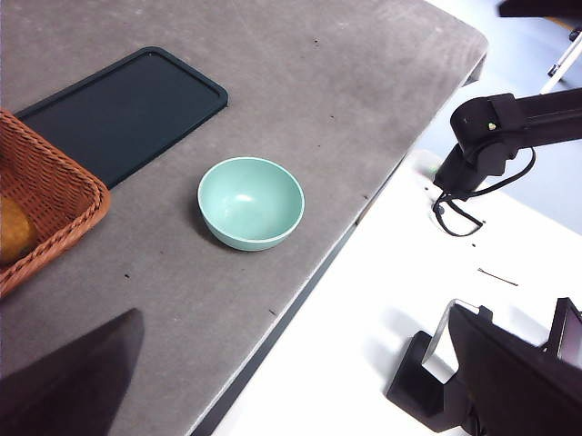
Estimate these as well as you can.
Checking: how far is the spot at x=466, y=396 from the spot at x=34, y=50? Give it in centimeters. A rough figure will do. 70
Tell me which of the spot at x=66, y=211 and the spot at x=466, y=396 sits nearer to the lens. spot at x=466, y=396
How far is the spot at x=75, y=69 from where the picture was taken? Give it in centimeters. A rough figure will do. 59
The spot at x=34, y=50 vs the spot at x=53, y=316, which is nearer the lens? spot at x=53, y=316
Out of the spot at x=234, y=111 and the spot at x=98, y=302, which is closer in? spot at x=98, y=302
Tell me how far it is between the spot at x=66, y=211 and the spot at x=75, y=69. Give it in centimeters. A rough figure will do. 26
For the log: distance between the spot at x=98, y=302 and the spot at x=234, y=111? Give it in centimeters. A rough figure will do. 33
